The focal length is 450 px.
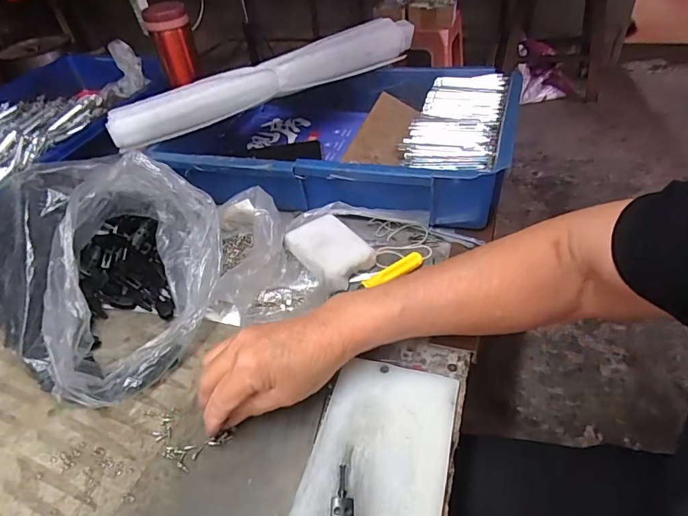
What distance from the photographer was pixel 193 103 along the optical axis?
55.3 centimetres

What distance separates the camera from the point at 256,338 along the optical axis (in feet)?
1.043

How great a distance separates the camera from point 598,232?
30.3 cm

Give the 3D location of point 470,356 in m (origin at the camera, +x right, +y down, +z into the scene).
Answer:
(0.105, 0.081, 0.374)

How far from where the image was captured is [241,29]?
6.651ft

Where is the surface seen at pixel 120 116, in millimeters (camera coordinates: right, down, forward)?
(-260, -164, 526)

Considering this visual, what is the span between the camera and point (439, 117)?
55.7cm

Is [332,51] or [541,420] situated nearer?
[332,51]

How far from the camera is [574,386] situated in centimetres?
100.4

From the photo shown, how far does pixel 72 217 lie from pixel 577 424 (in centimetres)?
98.2

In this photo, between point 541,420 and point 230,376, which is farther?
point 541,420

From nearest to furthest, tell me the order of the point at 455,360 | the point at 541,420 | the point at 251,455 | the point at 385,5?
the point at 251,455
the point at 455,360
the point at 541,420
the point at 385,5

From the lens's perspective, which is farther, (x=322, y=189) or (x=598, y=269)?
(x=322, y=189)

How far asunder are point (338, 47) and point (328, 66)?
0.031m

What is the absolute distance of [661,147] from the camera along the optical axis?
1.512m

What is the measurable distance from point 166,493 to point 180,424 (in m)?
0.052

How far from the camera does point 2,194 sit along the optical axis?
46.2cm

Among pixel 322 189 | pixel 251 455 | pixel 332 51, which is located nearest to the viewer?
pixel 251 455

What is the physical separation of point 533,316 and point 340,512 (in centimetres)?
18.8

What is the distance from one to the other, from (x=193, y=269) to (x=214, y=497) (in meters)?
0.204

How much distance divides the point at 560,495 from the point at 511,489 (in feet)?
0.166

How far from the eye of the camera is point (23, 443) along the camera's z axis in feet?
1.171

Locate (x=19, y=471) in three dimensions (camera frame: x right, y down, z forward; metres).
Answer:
(-0.243, 0.160, 0.339)
